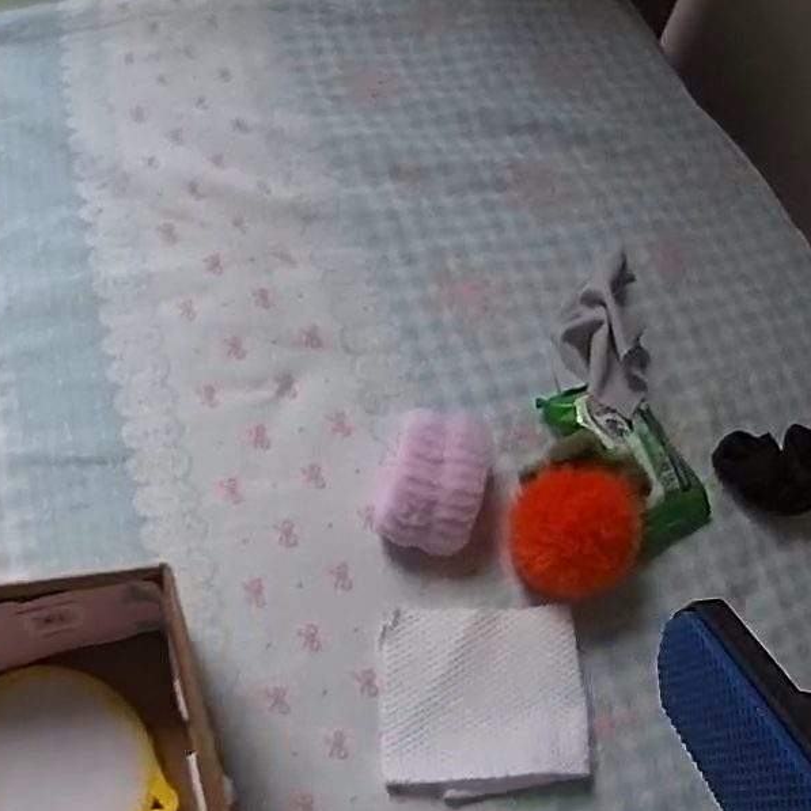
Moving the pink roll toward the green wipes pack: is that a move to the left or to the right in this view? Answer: right
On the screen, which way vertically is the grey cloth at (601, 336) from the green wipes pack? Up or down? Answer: up
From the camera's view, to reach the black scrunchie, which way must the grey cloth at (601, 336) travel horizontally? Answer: right
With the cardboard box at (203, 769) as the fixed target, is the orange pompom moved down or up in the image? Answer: down
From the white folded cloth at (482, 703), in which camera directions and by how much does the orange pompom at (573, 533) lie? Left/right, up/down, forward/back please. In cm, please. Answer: right by 4.4 cm; up by 9.5 cm; back by 0.5 cm
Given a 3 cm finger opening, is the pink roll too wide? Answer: yes
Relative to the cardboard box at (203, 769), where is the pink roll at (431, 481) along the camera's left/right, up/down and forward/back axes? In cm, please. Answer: right by 10.9 cm; up by 10.5 cm; forward by 12.9 cm
